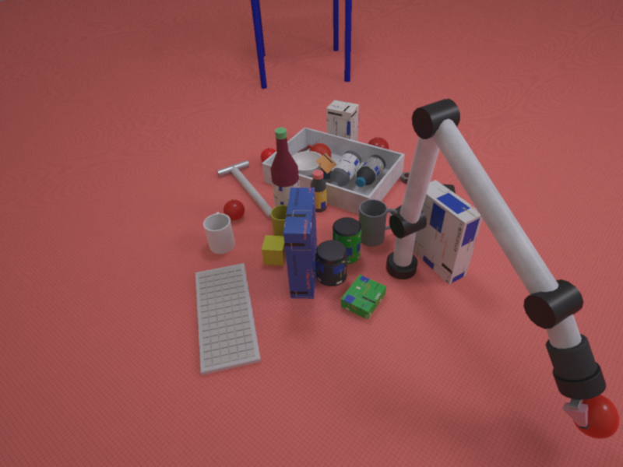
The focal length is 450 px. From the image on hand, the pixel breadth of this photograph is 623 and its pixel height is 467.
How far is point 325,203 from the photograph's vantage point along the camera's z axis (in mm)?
1352

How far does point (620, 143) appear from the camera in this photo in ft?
5.16

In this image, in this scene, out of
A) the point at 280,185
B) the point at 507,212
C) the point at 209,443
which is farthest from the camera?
the point at 280,185

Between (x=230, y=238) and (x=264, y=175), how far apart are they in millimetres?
317

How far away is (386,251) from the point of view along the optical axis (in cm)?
122.7

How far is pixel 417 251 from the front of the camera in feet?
3.93

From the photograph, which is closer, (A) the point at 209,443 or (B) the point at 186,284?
(A) the point at 209,443

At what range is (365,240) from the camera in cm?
123.4

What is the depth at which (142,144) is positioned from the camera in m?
1.70

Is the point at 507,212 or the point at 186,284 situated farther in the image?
the point at 186,284

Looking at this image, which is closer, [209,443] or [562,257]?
[209,443]

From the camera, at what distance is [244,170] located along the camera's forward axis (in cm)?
154.4

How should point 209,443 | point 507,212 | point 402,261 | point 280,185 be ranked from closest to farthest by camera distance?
point 507,212 < point 209,443 < point 402,261 < point 280,185

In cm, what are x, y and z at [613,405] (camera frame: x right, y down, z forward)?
(50.7, 28.8, 75.0)

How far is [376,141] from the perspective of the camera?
1.51m

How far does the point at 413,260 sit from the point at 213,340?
1.742 feet

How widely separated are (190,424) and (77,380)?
0.944ft

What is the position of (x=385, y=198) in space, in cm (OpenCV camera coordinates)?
(23.0, -11.1, 139.9)

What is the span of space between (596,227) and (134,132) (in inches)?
64.28

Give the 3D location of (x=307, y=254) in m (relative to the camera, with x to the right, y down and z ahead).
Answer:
(-0.008, 0.048, 1.009)

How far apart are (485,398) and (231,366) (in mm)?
533

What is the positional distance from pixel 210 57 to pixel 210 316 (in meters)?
1.69

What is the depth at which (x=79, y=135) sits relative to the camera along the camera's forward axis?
5.811ft
